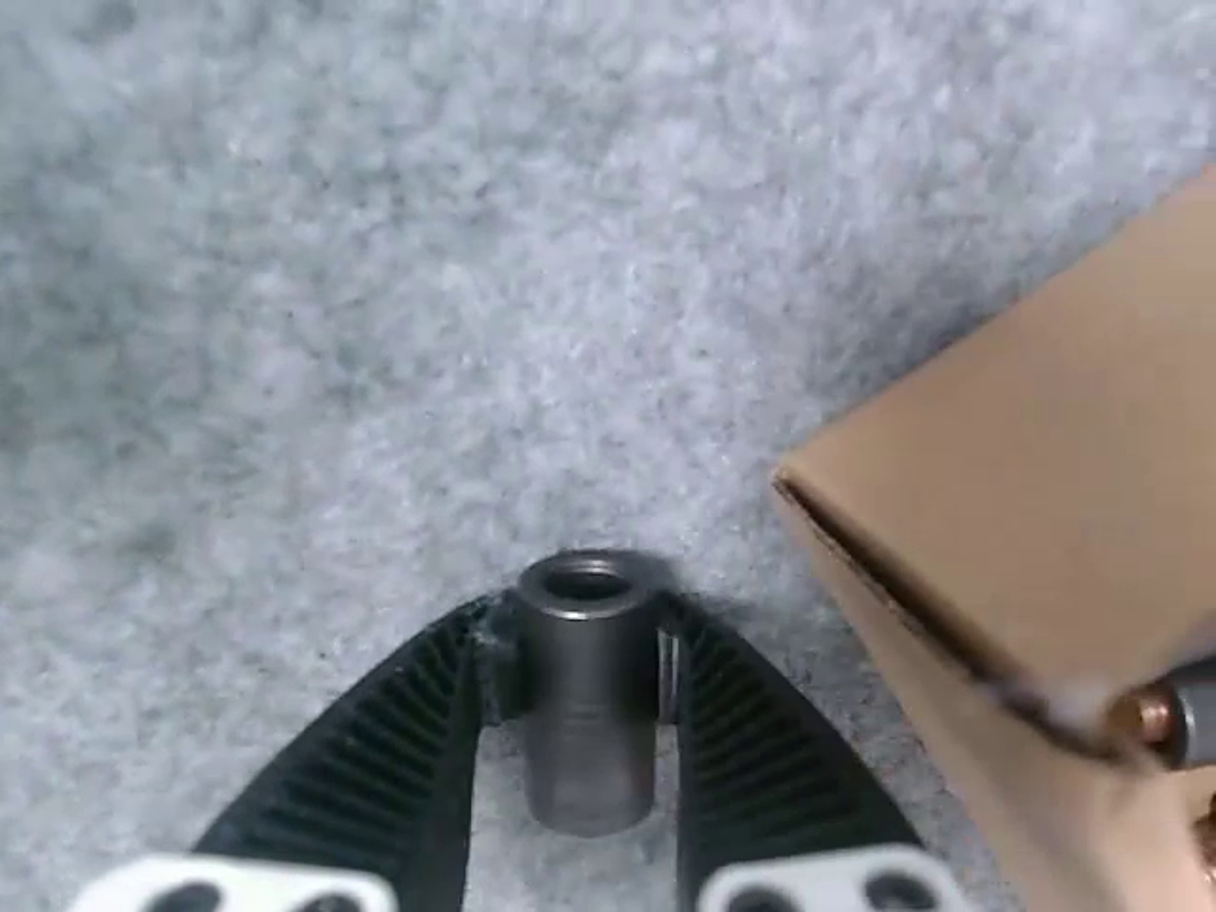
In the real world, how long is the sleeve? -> 1.5 inches.
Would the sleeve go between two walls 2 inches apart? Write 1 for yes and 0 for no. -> 1
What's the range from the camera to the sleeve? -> 4.2 inches.
